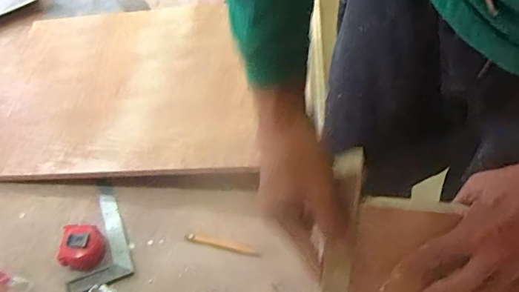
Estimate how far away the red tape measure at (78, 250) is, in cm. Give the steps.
Endpoints: (58, 247), (106, 247)
Actual size ≈ 7.5 cm
Size in the image = 106 − 58 = 48 px
Focal length ≈ 470 px
Depth = focal length × actual size ÷ size in the image = 470 × 7.5 ÷ 48 = 73.4 cm
